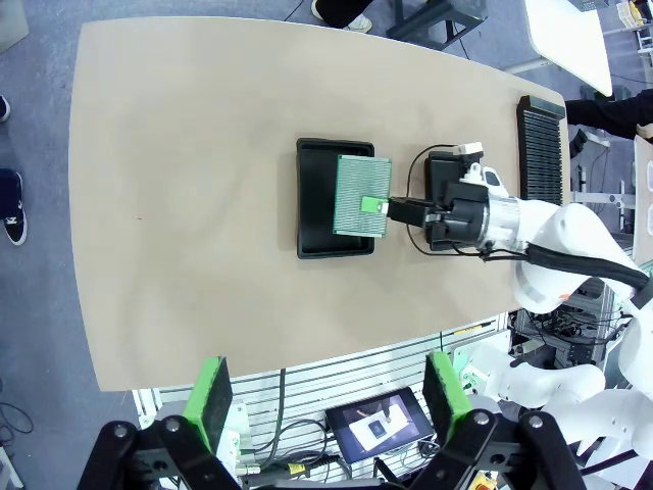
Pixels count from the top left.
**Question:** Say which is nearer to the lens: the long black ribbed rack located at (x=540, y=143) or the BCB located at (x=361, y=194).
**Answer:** BCB

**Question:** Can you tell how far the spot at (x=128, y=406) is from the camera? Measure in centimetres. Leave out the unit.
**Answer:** 132.1

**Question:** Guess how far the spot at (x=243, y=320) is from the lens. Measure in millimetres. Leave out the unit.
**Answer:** 581

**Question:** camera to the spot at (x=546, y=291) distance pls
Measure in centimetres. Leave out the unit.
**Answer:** 45.4

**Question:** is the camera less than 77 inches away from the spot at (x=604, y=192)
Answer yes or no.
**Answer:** no

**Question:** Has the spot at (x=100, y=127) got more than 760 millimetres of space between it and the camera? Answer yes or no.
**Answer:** no

